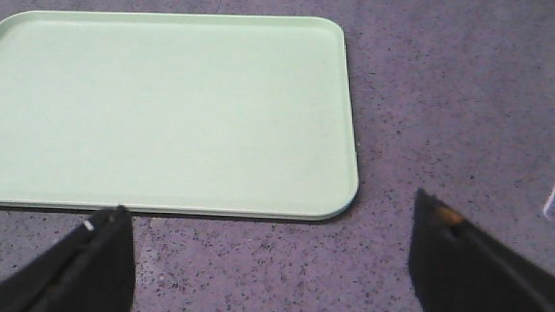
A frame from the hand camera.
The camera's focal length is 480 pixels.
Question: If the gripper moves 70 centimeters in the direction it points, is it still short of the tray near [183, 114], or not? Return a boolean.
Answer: False

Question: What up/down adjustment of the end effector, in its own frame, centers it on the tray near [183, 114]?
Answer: 82 millimeters down

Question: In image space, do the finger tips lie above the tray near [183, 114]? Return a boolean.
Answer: False

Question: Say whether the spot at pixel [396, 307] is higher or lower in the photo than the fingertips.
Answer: Lower

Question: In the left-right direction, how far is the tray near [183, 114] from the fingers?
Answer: 72 millimeters to the left

